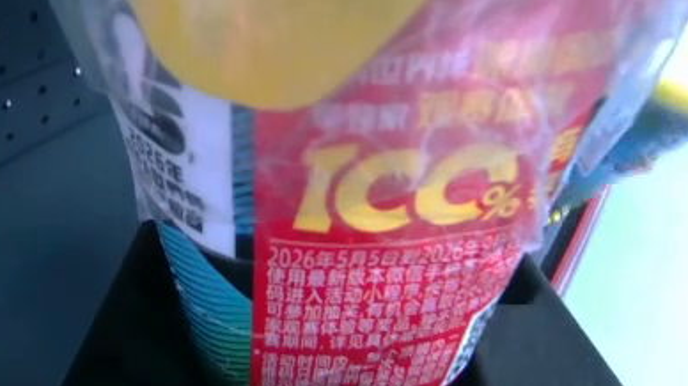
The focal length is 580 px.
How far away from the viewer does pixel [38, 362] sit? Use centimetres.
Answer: 26.7
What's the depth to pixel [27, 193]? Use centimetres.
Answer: 32.2
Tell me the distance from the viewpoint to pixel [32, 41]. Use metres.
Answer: 0.299
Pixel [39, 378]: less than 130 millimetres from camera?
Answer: No.
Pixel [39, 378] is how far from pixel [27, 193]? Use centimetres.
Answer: 11.4
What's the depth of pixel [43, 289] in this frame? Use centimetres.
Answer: 29.0
